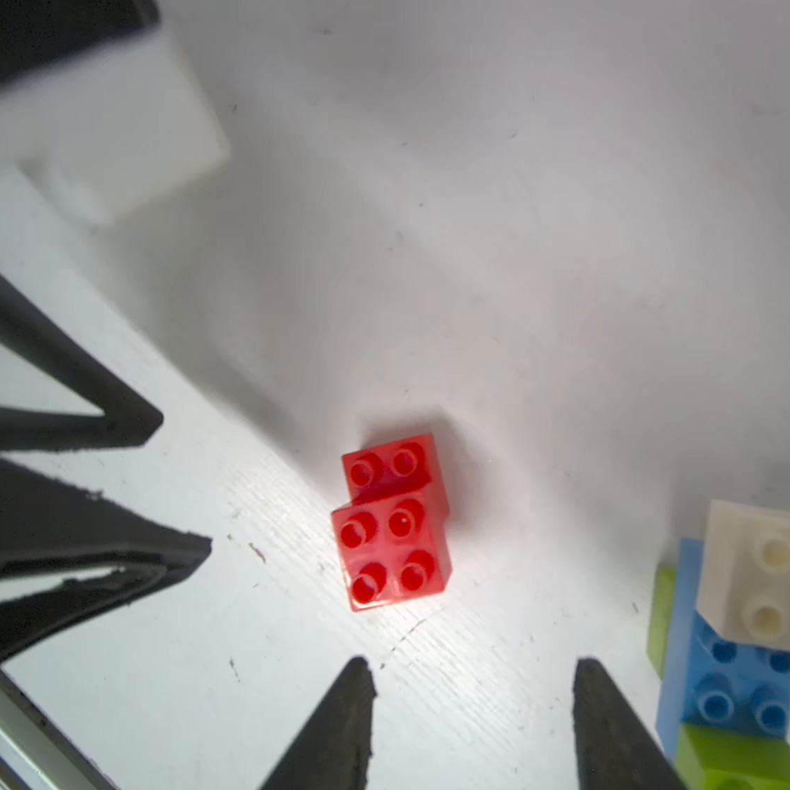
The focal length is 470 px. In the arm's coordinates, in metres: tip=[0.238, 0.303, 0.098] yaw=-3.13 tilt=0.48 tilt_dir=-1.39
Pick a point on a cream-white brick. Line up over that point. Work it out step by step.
Cream-white brick: pixel (779, 575)
Going straight down, the gripper lands at: (485, 560)
Error right in the picture ~ 0.077 m
Error up in the picture ~ 0.014 m (measured in the arm's xy plane; from this camera angle, the point appears below the landing spot)
Picture right, in the arm's axes = (cos(yaw), sin(yaw)) = (cos(-3.13), sin(-3.13)) = (-1.000, -0.012)
Picture up, in the arm's axes = (-sin(yaw), cos(yaw)) = (0.012, -1.000)
Move = error right * picture right + error up * picture up = 0.077 * (-1.000, -0.012) + 0.014 * (0.012, -1.000) = (-0.077, -0.015) m
Target = tip + move = (0.238, 0.303) + (-0.077, -0.015) = (0.161, 0.288) m
Distance to move = sqrt((-0.077)**2 + (-0.015)**2) = 0.078 m
Lined up to begin with (within 0.02 m)? 0.078 >= 0.02, so no
